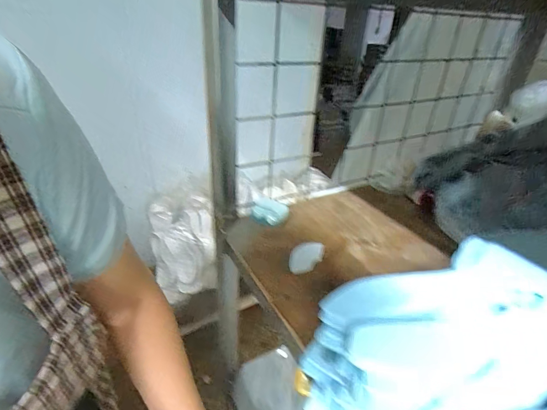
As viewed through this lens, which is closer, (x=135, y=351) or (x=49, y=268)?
(x=49, y=268)

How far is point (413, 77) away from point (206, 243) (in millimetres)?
1280

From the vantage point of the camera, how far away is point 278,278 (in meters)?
0.372

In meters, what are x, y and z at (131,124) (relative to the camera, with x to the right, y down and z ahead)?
(-0.716, -0.406, 1.602)

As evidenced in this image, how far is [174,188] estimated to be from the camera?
166.0 cm

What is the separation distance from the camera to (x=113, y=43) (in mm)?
1420

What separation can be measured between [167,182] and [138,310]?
4.528ft

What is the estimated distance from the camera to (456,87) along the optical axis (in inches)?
23.43

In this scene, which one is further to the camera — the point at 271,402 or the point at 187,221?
the point at 187,221

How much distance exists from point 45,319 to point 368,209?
432 millimetres

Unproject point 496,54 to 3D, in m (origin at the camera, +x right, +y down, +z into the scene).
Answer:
(0.422, -0.285, 0.601)

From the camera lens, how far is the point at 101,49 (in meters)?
1.436

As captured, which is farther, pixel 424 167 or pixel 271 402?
pixel 271 402

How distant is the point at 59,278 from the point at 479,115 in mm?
783

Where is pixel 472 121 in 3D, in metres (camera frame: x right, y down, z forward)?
(0.427, -0.178, 0.679)

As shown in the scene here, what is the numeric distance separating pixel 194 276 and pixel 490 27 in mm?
1492

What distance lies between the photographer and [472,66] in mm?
580

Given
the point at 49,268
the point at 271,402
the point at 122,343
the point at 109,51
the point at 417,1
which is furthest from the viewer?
the point at 109,51

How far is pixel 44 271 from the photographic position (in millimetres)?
203

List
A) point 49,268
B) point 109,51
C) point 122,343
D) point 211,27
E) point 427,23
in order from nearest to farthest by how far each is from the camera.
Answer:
point 49,268 < point 211,27 < point 122,343 < point 427,23 < point 109,51

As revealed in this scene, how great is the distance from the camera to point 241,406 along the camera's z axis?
0.624 metres

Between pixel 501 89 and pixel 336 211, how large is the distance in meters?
0.481

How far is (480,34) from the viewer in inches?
22.04
